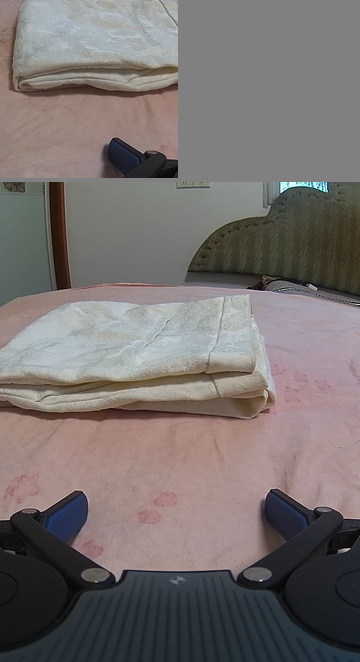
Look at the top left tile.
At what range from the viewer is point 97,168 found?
12.9 centimetres

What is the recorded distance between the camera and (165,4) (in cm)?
31.8

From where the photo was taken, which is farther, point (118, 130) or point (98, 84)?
point (98, 84)

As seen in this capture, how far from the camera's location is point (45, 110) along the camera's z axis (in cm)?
16.0

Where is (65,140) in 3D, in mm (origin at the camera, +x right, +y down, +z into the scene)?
(-16, 37, 142)

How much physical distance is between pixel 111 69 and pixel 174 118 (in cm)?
7.5

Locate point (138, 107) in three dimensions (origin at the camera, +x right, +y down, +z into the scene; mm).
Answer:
(45, 16, 179)

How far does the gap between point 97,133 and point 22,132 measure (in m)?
0.056

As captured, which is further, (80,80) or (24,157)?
(80,80)

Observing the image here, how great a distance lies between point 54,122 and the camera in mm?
152

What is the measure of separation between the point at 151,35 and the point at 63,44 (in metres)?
0.114

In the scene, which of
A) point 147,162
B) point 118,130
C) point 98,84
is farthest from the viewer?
point 98,84

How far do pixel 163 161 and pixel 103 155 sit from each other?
0.186 feet

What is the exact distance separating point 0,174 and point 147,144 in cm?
10.8

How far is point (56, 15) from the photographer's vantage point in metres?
0.238

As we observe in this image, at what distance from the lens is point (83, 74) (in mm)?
175

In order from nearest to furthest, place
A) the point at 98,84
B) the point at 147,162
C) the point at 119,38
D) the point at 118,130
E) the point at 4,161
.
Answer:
the point at 147,162
the point at 4,161
the point at 118,130
the point at 98,84
the point at 119,38

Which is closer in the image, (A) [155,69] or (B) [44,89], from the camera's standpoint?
(B) [44,89]

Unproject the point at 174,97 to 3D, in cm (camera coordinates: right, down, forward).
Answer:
(9.1, 0.8, 19.9)

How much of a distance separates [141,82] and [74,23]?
0.103 meters

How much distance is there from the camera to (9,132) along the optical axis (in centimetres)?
13.9

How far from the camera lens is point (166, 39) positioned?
232 millimetres

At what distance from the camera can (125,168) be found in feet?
0.360
